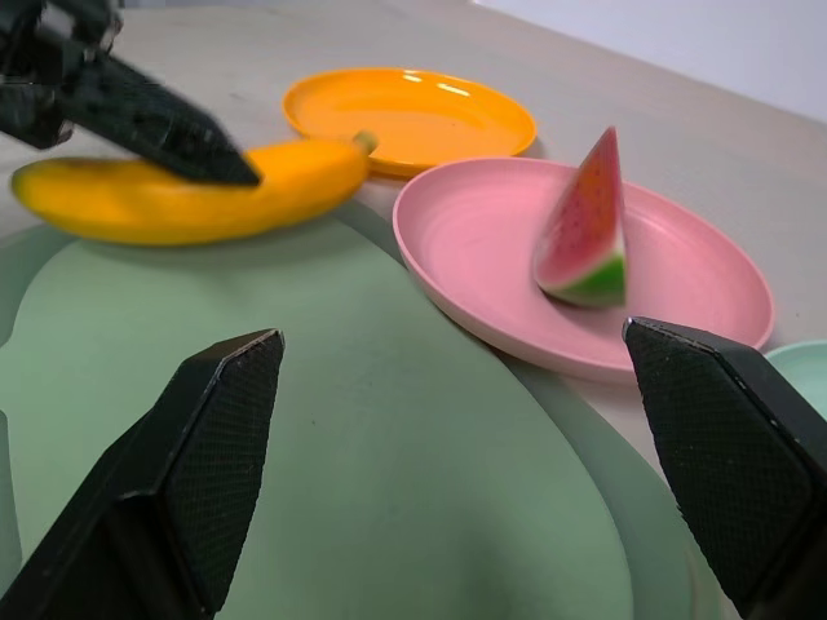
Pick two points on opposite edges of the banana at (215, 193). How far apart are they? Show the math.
True size: about 15.5 cm
Edges: (28, 209), (361, 182)
Apparent size = sqrt((361 - 28)^2 + (209 - 182)^2) = 334 px
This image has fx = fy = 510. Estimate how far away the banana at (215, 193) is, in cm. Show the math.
Depth = focal length * true size / apparent size = 510 * 15.5 / 334 = 23.7 cm
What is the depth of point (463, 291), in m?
0.246
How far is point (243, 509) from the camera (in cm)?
7.8
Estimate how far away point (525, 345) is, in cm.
20.4
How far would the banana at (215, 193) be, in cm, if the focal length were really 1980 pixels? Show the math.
Depth = focal length * true size / apparent size = 1980 * 15.5 / 334 = 91.9 cm
